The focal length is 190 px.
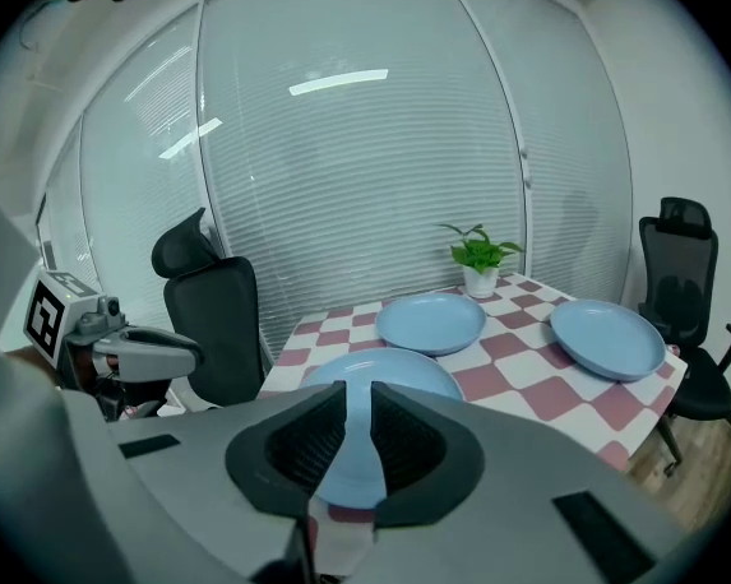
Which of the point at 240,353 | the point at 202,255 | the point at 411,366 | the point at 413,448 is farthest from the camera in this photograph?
the point at 240,353

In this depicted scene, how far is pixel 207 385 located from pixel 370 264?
0.75 m

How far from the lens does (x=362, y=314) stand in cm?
58.1

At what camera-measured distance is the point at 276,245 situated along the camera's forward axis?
59.9cm

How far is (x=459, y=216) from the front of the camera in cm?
59.3

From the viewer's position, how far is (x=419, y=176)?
547mm

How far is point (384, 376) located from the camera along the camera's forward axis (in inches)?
12.63

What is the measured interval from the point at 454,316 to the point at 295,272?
51.2 centimetres

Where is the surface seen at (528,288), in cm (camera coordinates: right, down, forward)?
(50.3, -0.7, 50.0)

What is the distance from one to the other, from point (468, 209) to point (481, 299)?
0.31 m

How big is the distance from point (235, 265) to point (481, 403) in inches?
23.83

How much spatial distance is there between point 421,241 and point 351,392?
50.7 centimetres

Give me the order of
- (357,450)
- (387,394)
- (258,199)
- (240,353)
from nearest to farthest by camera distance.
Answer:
1. (387,394)
2. (357,450)
3. (240,353)
4. (258,199)

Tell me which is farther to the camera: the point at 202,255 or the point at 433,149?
the point at 433,149

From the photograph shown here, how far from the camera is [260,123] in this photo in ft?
1.47

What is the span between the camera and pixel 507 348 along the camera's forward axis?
31.8 cm

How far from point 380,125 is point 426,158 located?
178 mm

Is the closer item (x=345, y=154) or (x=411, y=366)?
(x=411, y=366)

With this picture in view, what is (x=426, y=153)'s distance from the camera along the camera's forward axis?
52.0 cm

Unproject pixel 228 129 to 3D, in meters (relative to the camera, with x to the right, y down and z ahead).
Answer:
(-0.456, -0.554, 0.438)

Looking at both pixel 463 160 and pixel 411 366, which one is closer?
pixel 411 366

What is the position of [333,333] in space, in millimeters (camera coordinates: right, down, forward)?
(-85, 113, 509)

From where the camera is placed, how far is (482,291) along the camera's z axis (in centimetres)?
50.5
